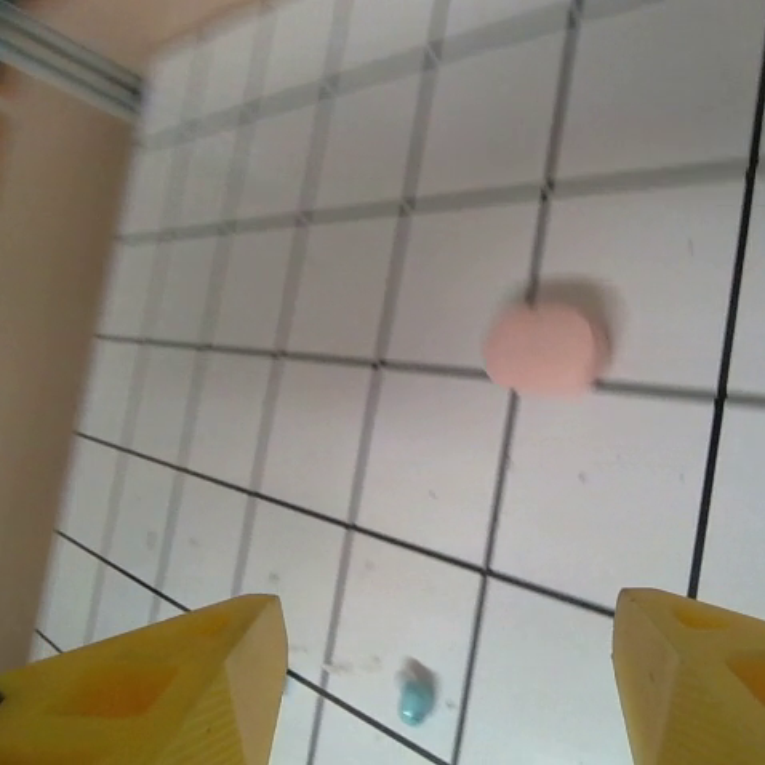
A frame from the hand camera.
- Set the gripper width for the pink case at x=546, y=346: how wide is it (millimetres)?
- 60 millimetres.
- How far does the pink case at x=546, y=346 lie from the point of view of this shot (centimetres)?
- 29.4 centimetres.
